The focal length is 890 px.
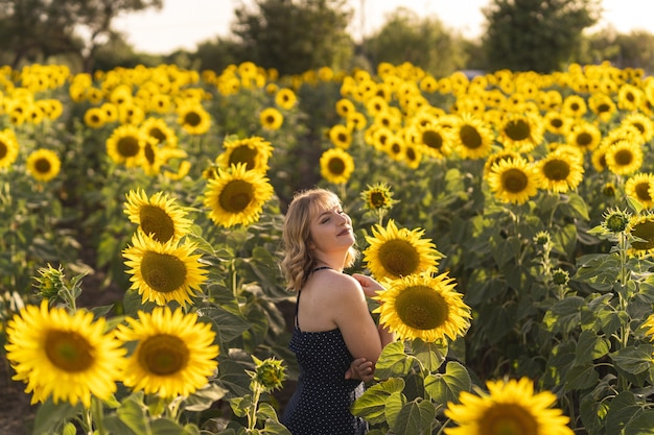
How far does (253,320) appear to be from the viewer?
4.11 meters

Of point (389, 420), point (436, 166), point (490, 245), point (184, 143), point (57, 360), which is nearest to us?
point (57, 360)

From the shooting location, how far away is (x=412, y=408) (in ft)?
8.61

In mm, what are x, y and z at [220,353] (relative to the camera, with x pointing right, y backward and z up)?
(-361, -3037, -462)

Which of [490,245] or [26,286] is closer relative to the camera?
[490,245]

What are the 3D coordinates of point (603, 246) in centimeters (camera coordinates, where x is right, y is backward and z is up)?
(173, -559, -18)

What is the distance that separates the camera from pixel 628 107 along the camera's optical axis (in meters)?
8.25

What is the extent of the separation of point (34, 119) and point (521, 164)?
18.4 ft

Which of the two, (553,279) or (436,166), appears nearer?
(553,279)

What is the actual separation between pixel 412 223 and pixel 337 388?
2777mm

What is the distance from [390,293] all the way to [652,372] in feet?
3.08

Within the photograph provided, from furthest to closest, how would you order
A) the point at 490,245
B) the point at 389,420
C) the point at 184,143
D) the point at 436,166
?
the point at 184,143
the point at 436,166
the point at 490,245
the point at 389,420

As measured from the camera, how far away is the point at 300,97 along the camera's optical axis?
64.3ft

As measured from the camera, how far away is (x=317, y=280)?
3375 millimetres

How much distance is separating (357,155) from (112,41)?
36545mm

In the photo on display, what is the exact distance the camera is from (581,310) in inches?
140

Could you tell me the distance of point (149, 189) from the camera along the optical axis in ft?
21.4

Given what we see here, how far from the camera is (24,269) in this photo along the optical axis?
6.77 metres

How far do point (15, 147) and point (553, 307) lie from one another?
4345 mm

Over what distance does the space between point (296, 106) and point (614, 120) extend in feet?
24.1

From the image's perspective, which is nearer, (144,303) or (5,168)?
(144,303)

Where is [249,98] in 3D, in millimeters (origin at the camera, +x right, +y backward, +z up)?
(-1269, -14562, 1941)

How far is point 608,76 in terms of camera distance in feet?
39.7
